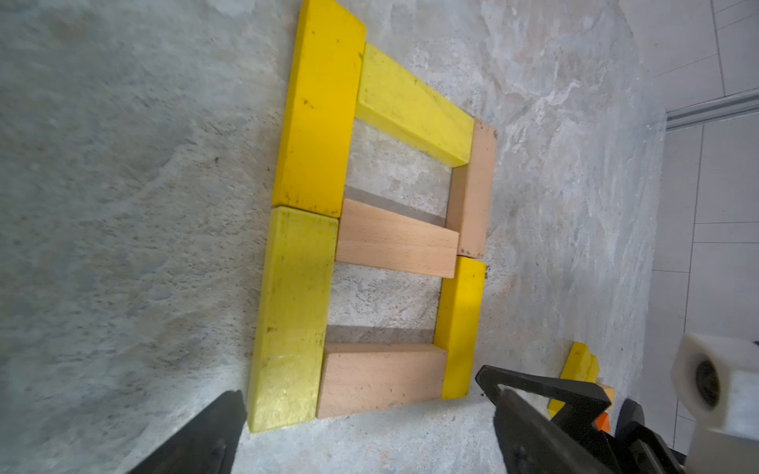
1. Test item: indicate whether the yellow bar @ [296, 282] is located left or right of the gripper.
Left.
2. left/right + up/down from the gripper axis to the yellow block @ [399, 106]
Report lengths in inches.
Right by 0.6 in / up by 3.5 in.
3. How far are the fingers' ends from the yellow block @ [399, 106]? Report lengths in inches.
5.1 in.
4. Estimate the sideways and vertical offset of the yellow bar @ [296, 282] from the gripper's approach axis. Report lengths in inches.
Left by 1.2 in / up by 1.0 in.
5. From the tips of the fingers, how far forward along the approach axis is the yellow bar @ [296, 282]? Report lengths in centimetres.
3.3 cm.
